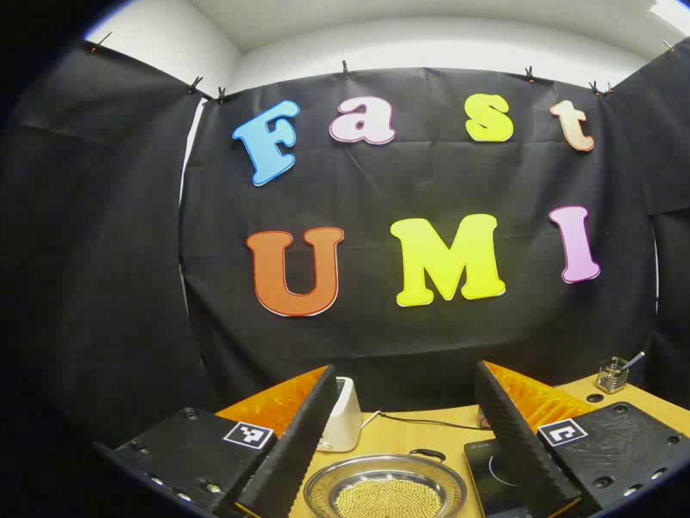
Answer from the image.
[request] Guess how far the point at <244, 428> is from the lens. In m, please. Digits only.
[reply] 0.07
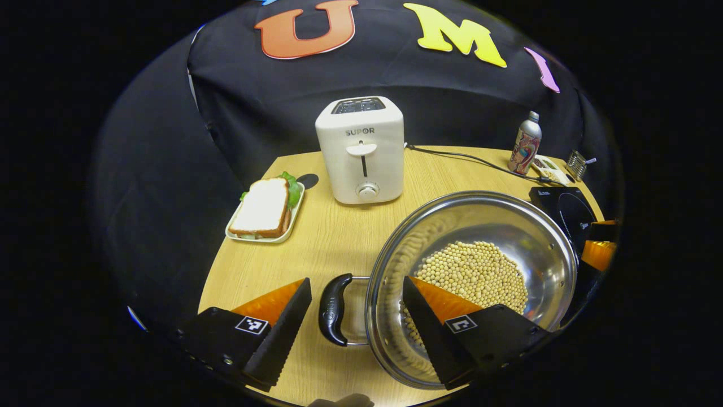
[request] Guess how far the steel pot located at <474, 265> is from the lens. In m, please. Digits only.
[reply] 0.18
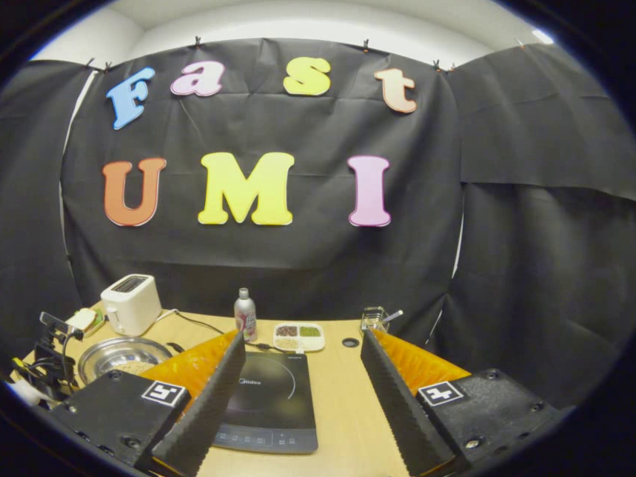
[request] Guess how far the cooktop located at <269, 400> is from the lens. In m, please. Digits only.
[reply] 0.38
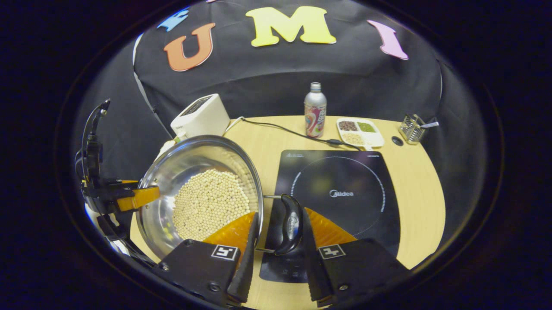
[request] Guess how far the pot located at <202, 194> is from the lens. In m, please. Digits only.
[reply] 0.22
